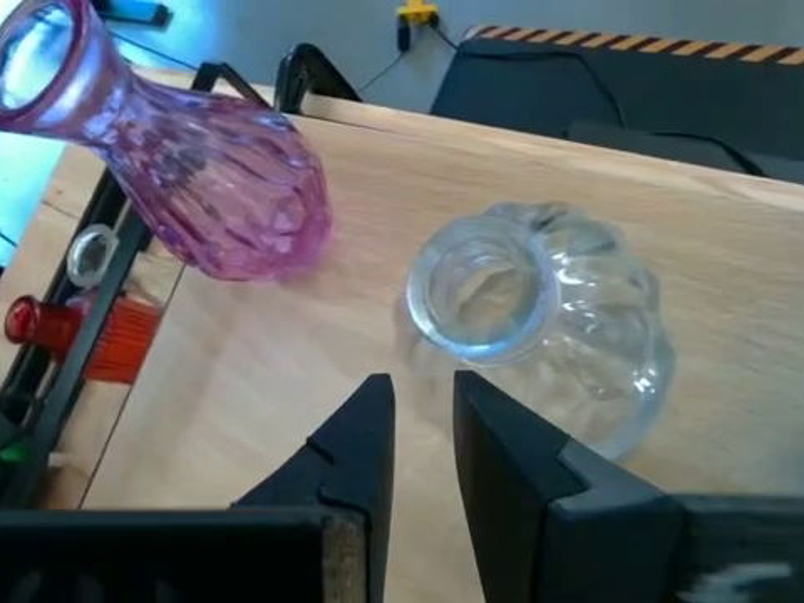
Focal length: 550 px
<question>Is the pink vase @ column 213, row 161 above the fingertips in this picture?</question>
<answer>Yes</answer>
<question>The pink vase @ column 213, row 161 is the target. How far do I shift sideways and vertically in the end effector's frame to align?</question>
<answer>57 millimetres to the left, 38 millimetres up</answer>
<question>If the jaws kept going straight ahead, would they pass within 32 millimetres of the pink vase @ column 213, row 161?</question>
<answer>No</answer>
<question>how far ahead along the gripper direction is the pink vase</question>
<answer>Approx. 69 millimetres</answer>
